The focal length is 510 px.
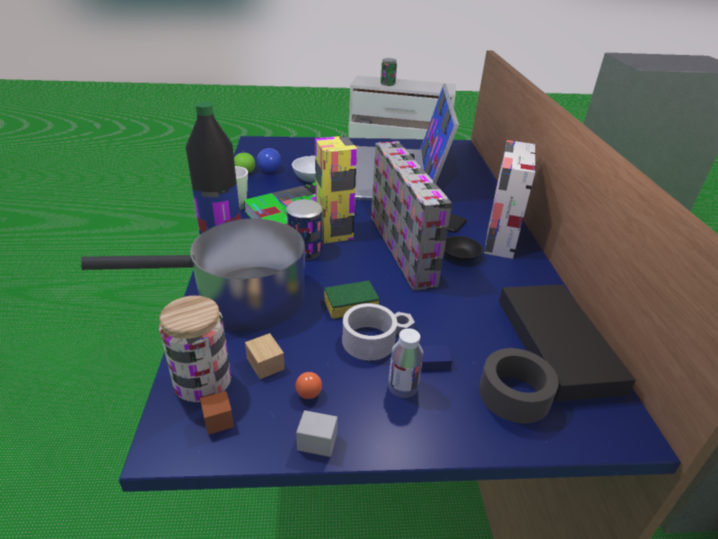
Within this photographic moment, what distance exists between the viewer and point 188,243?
8.969 ft

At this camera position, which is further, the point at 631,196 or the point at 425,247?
the point at 425,247

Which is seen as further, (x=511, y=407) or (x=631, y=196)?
(x=631, y=196)

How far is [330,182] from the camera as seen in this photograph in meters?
1.06

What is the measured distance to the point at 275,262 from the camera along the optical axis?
1.04 metres

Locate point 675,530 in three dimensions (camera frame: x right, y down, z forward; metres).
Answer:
(0.952, 0.784, 1.528)

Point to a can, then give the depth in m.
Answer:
(307,225), 1.030 m

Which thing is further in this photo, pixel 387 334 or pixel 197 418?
pixel 387 334

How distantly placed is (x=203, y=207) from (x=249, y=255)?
0.13 metres

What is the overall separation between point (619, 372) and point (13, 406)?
196.6 centimetres

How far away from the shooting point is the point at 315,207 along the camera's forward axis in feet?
3.43

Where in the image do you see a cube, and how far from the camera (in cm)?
(217, 412), 70.4 cm

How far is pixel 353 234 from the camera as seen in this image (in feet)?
3.78

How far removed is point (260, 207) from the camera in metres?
1.20

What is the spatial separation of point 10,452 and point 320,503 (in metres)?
1.04

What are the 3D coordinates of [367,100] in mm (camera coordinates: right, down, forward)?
(46, -916, 2749)

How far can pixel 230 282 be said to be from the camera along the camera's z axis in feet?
2.73

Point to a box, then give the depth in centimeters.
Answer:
(336,186), 106.8 centimeters

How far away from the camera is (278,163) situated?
4.613 feet

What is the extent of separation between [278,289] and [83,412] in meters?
1.35
